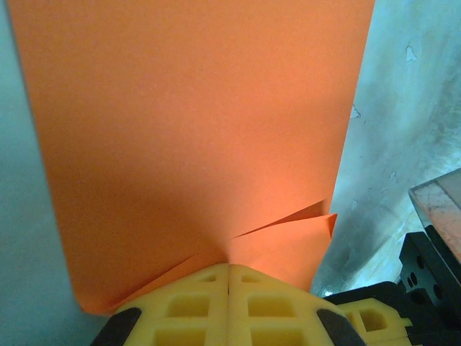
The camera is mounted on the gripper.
Q: how far are the fingertips from the white fleck at (410, 55) in inches?

~5.4 inches.

How far would the fingers have to move in a straight line to touch the orange sheet at (191, 118) in inches?

~2.2 inches.

